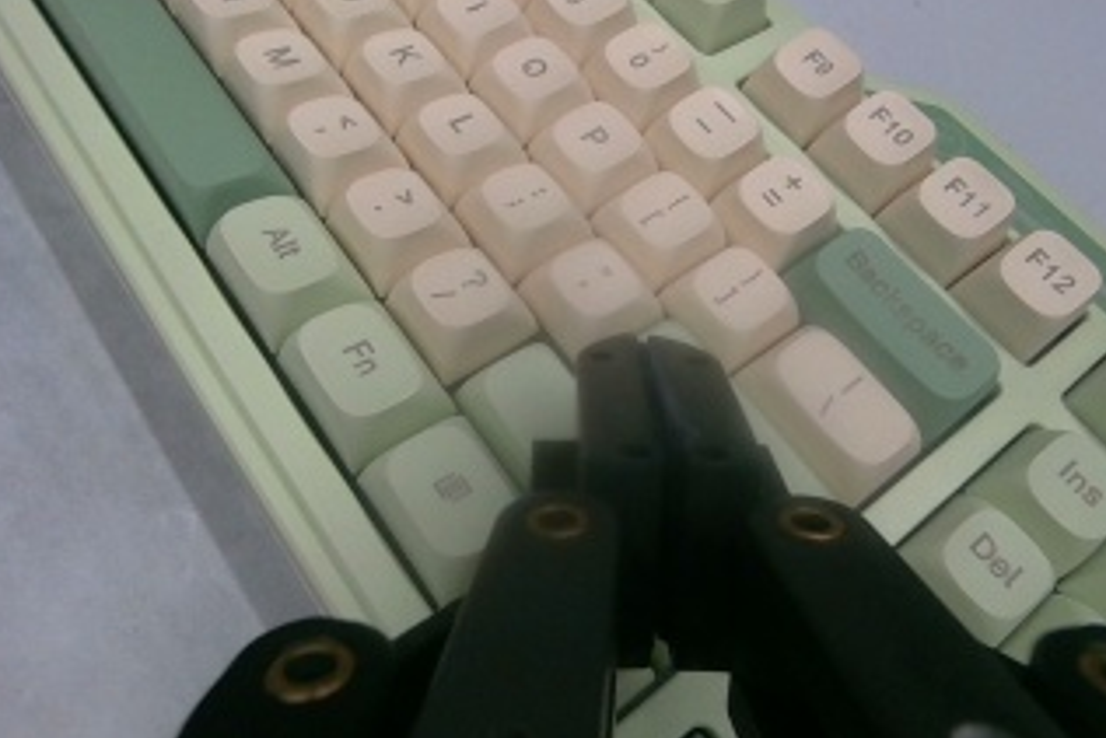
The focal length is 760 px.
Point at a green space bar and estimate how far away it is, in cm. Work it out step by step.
Pixel: (180, 124)
Endpoints: (109, 106), (194, 51)
Size in pixels = √((194 − 109)² + (106 − 51)²) = 101 px
Physical size ≈ 1.7 cm
Distance from the camera = focal length × physical size ÷ size in pixels = 760 × 1.7 ÷ 101 = 12.8 cm
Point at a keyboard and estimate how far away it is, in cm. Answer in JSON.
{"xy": [435, 169], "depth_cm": 12.9}
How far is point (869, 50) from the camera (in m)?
0.21
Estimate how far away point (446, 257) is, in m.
0.12
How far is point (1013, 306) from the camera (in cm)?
12.8
